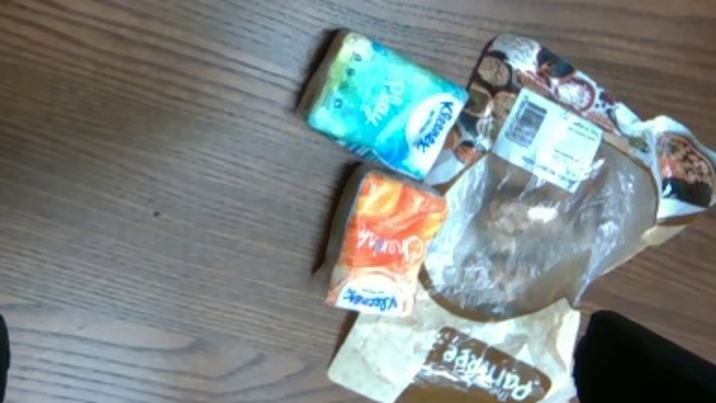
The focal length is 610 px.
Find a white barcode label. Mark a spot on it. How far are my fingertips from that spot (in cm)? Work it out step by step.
Where the fingertips would meet: at (281, 337), depth ≈ 9.5 cm
White barcode label: at (549, 142), depth ≈ 32.5 cm
Ahead = object depth - fingertip depth = 32.5 - 9.5 = 23.0 cm
Right of the fingertips ≈ 14.3 cm
Down from the fingertips ≈ -2.4 cm
Straight-line distance = sqrt(ahead^2 + right^2 + down^2) = sqrt(23.0^2 + 14.3^2 + (-2.4)^2) = 27.2 cm
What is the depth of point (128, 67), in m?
0.31
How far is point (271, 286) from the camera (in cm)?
34.4
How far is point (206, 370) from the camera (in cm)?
34.7
